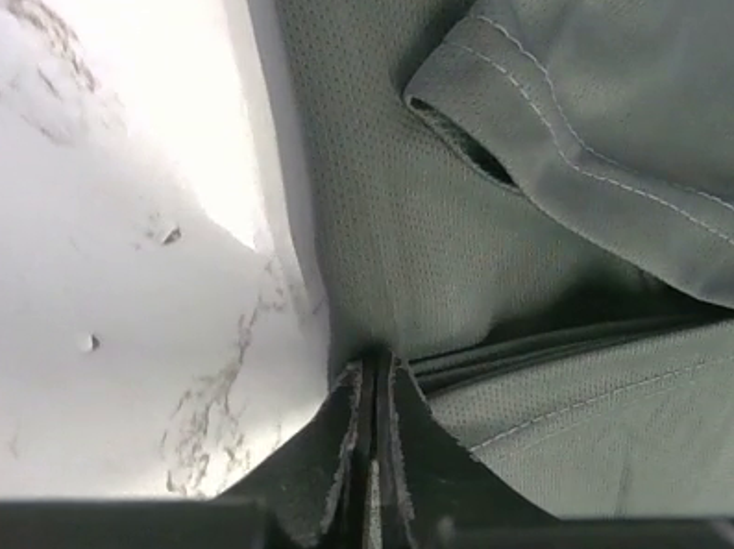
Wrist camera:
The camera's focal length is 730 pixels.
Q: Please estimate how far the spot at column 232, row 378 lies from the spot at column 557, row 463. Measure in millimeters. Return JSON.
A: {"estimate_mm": 100}
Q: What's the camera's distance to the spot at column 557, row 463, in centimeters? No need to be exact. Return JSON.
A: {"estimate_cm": 19}
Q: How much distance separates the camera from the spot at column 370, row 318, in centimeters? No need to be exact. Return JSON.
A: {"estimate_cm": 15}
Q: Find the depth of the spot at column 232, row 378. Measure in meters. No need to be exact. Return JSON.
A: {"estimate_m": 0.14}
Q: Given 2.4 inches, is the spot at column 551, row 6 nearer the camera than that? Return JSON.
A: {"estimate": false}
